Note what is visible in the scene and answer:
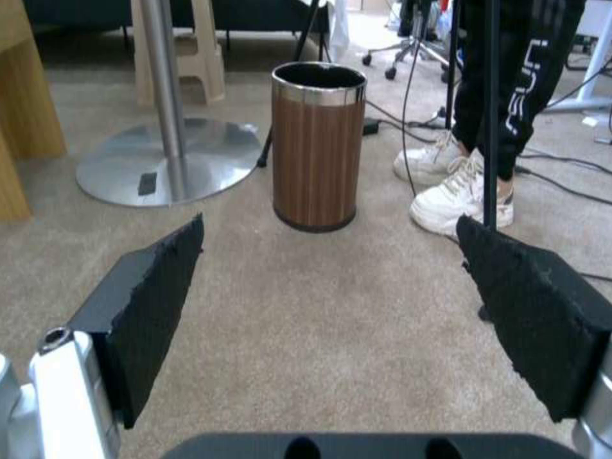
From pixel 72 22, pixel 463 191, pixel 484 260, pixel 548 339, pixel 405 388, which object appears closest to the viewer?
pixel 548 339

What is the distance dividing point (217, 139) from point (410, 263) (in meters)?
0.787

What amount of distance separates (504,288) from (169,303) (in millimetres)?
104

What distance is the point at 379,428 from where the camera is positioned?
444 mm

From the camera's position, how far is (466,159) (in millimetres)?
819

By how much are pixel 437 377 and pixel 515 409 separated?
0.372ft

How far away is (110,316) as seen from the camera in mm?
73

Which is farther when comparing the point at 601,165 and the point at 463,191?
the point at 601,165

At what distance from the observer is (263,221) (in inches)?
31.24

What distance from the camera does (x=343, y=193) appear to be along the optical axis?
2.461ft

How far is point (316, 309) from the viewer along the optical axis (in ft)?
1.952

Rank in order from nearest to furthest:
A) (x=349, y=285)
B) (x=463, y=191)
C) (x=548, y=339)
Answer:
(x=548, y=339), (x=349, y=285), (x=463, y=191)

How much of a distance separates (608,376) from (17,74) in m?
1.284

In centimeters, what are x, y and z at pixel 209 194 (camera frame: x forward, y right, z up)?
(87.1, -27.1, 7.4)

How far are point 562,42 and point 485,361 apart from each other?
50.8cm

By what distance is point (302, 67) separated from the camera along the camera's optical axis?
816 mm

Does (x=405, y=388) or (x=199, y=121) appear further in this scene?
(x=199, y=121)

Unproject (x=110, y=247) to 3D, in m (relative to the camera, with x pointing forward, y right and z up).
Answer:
(0.700, -0.443, -0.030)

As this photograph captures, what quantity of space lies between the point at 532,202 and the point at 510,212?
16.6cm

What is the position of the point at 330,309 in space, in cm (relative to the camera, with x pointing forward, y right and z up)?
(59.6, 4.6, -11.5)

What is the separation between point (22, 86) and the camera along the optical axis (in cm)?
91.6

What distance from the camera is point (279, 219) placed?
31.71 inches
